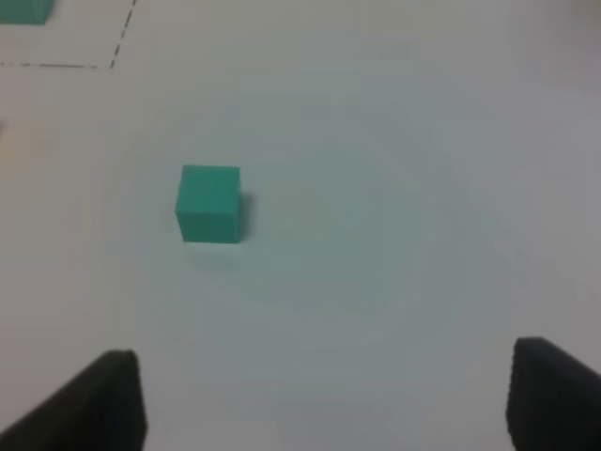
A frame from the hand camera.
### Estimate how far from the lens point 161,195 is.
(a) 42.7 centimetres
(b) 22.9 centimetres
a

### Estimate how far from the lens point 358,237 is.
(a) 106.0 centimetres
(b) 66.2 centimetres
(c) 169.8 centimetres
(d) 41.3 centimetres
d

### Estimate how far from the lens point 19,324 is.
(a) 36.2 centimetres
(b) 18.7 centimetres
a

